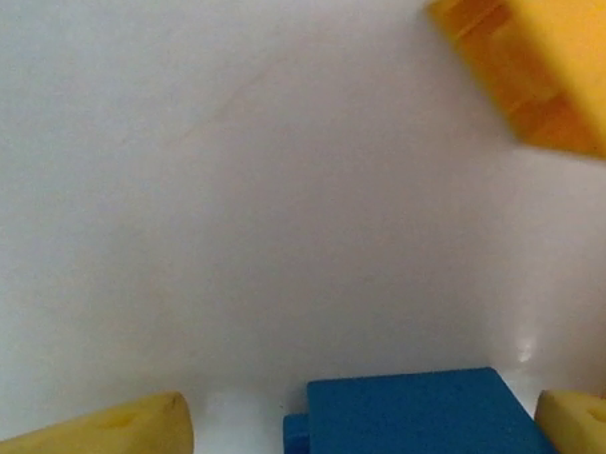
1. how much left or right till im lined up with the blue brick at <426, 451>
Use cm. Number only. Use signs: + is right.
1.0
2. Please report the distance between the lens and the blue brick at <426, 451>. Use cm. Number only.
8.1
